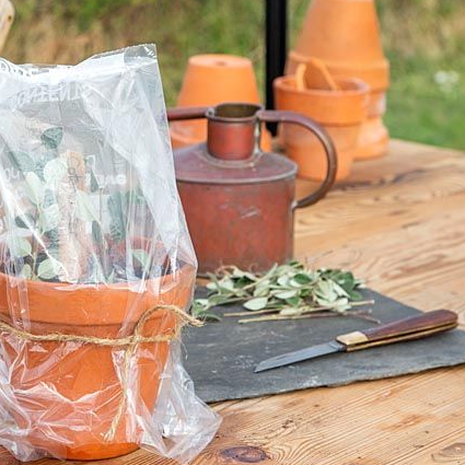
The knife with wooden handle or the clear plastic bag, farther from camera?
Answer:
the knife with wooden handle
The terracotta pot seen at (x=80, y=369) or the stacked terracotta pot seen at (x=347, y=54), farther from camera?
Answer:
the stacked terracotta pot
